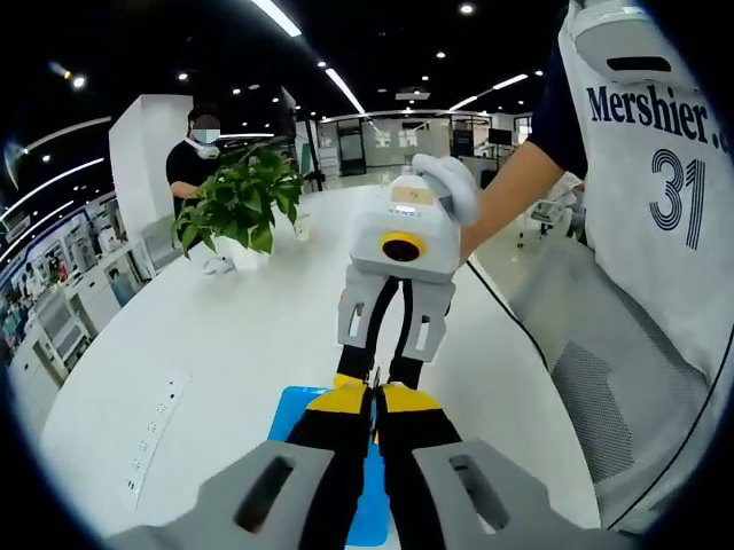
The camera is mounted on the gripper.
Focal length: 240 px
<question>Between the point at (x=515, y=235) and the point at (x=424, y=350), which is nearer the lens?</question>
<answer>The point at (x=424, y=350).</answer>
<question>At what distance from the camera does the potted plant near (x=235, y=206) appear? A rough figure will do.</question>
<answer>49 cm.</answer>
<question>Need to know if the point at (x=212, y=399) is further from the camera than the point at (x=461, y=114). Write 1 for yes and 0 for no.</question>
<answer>0</answer>
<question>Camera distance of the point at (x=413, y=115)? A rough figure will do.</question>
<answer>516 cm.</answer>
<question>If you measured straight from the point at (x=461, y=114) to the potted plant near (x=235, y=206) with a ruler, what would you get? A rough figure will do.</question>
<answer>659 cm.</answer>
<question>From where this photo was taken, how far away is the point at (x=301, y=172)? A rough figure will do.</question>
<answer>158 cm.</answer>
